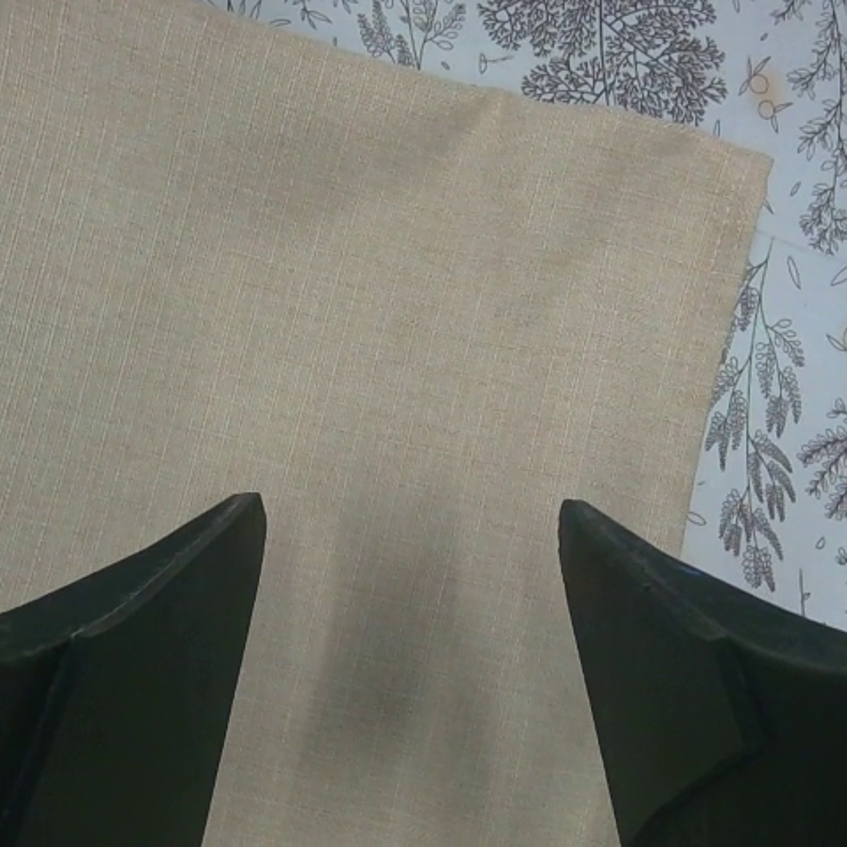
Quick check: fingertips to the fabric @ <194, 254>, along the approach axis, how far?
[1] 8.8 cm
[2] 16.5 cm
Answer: [1] 8.8 cm
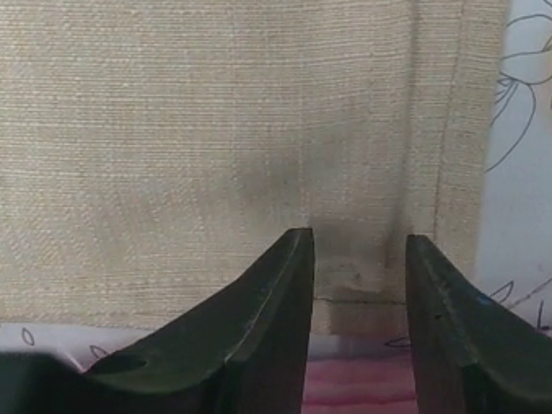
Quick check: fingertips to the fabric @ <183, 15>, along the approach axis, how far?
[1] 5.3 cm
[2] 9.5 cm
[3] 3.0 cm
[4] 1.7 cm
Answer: [3] 3.0 cm
